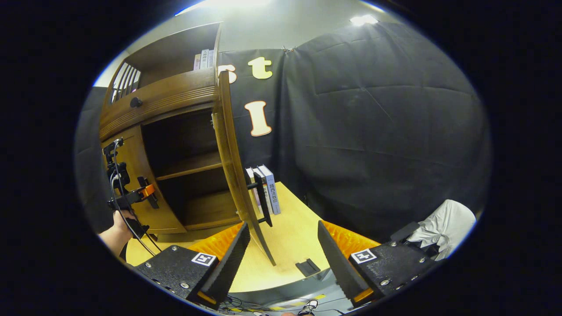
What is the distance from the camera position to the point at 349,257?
66 mm

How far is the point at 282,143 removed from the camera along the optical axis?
3.759 ft

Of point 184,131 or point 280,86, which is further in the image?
point 280,86

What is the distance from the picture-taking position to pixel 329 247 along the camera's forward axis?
96 millimetres

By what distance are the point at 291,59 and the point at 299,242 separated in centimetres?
145.1

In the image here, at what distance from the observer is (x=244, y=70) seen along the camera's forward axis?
95.0 cm

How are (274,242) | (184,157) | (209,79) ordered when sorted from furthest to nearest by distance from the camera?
(184,157) > (274,242) > (209,79)

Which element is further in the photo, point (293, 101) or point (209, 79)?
point (293, 101)

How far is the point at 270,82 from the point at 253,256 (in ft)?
4.41

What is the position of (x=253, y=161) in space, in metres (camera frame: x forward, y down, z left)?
(1.089, -0.002, 0.223)

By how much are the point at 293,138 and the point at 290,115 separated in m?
0.21

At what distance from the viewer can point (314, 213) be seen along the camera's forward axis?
602 mm

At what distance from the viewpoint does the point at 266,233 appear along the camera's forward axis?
0.52m

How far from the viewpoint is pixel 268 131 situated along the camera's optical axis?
109.6 cm

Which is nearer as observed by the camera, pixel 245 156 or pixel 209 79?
pixel 209 79

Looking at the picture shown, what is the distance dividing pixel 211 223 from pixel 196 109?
52.7 cm

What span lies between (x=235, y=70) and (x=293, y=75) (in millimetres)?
504

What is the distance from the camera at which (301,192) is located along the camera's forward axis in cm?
114.4

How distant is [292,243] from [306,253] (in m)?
0.07

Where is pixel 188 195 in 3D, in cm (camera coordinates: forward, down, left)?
(75.4, 25.5, 61.6)

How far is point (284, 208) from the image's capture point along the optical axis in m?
0.67

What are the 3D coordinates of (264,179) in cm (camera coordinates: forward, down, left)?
(57.0, 8.5, 7.3)

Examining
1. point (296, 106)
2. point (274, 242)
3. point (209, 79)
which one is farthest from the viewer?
point (296, 106)
